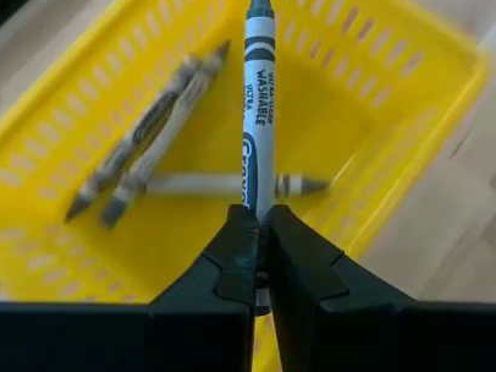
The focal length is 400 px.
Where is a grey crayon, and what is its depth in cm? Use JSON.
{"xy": [102, 178], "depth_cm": 16.8}
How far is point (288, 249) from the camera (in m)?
0.077
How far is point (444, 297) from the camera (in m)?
0.163
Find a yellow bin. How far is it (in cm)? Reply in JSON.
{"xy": [381, 74], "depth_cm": 15.7}
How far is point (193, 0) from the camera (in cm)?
16.0
